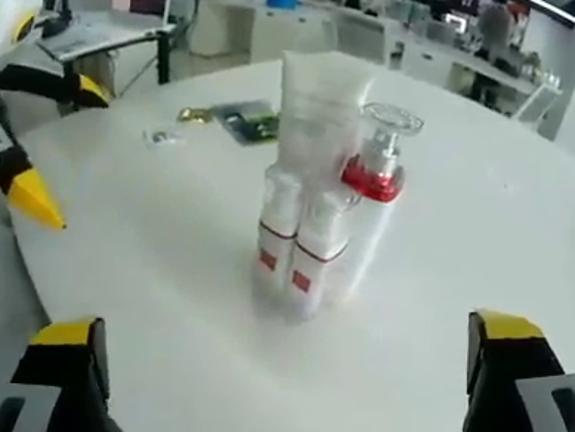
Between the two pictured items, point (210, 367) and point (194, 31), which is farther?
point (194, 31)

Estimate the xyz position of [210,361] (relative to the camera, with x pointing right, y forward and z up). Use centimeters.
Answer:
(-5.6, 21.1, -10.9)

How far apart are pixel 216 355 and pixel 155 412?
6.5cm

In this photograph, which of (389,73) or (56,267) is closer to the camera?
(56,267)

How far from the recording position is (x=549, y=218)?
412mm

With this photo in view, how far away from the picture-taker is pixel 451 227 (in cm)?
36.6

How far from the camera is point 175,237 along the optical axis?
0.30 metres

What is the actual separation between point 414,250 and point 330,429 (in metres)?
0.21

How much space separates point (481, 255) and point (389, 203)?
0.23 meters

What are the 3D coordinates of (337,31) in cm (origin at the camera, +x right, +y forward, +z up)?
(35.6, 190.1, 127.4)

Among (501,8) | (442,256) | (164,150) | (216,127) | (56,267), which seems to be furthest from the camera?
(501,8)

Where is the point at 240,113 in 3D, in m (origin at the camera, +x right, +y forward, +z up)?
(-0.085, 0.535, 0.182)

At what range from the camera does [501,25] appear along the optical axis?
265.3 cm

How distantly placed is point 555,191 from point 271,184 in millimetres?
656

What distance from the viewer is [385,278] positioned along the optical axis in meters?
0.29

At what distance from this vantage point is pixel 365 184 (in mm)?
187

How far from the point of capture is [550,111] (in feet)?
6.01

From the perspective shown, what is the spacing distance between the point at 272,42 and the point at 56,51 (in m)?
2.56

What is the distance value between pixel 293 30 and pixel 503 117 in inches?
84.02

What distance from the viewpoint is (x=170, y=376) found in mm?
196

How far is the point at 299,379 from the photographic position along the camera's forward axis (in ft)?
0.69

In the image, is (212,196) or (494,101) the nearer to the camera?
(212,196)

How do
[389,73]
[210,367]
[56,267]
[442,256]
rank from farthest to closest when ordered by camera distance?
[389,73] > [442,256] > [56,267] > [210,367]
